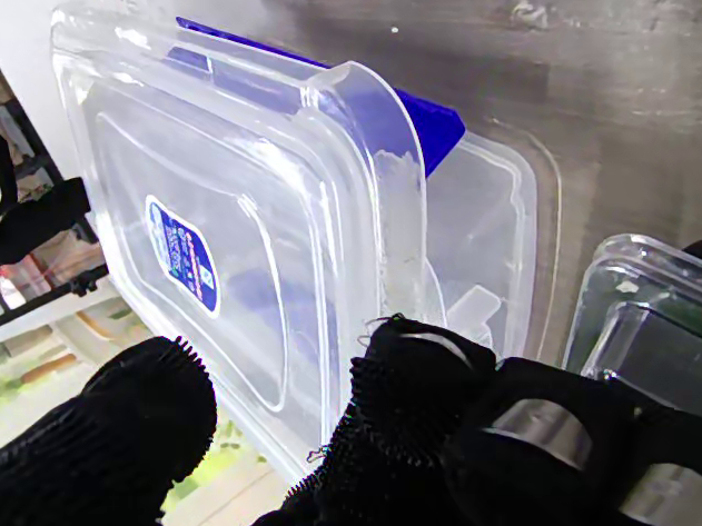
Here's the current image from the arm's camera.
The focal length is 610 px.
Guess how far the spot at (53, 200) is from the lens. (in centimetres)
27.5 centimetres
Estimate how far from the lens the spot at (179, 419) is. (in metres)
0.104 metres
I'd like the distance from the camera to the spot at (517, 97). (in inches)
7.2 inches
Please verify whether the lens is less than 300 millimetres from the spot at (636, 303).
yes
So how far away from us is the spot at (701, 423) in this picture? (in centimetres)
9.9 centimetres
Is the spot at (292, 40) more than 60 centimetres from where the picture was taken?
no
